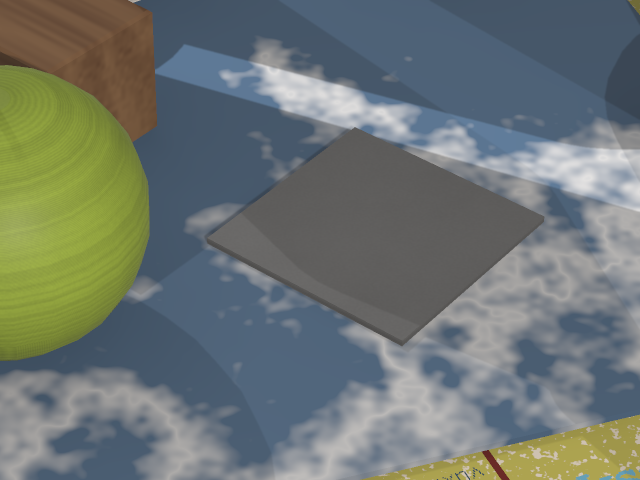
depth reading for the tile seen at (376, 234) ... 59.7 centimetres
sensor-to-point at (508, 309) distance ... 57.6 centimetres
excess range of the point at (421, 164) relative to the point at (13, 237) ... 11.3 centimetres
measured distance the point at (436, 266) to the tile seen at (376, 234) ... 2.2 centimetres
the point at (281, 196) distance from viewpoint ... 61.0 centimetres
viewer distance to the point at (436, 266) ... 58.6 centimetres
